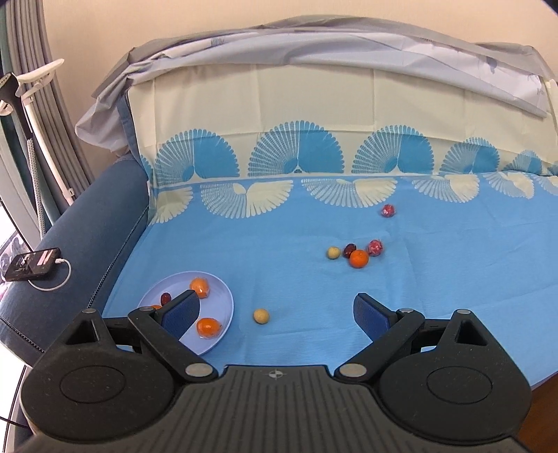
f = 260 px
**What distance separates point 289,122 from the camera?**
Maybe 26.6 inches.

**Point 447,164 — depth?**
27.4 inches.

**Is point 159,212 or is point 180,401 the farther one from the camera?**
That's point 159,212.

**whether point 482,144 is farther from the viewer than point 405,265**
Yes

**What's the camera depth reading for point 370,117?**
It's about 25.8 inches away.

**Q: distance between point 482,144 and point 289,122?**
Close to 25.6 inches.

